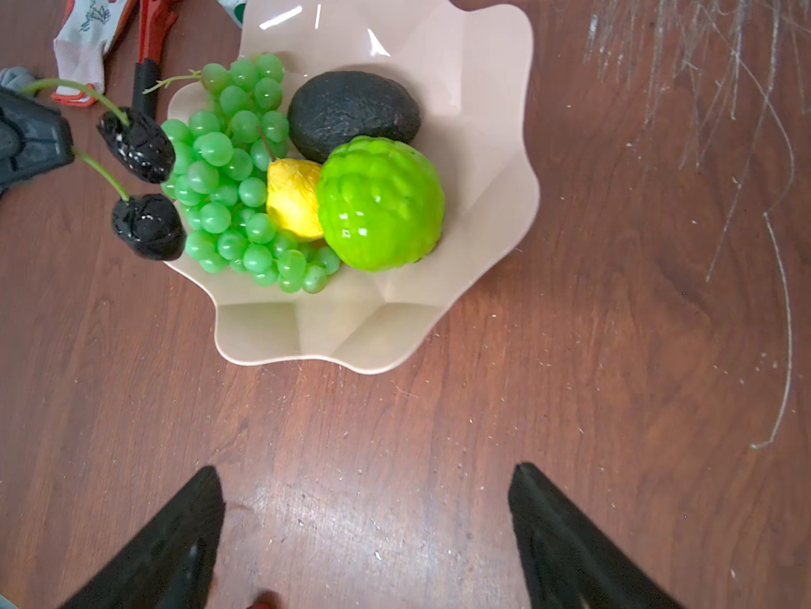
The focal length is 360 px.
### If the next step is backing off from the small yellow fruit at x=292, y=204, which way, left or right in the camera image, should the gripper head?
Right

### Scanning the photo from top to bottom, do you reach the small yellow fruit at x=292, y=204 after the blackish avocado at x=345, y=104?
Yes

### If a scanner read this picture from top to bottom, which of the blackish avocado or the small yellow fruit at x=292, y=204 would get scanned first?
The blackish avocado

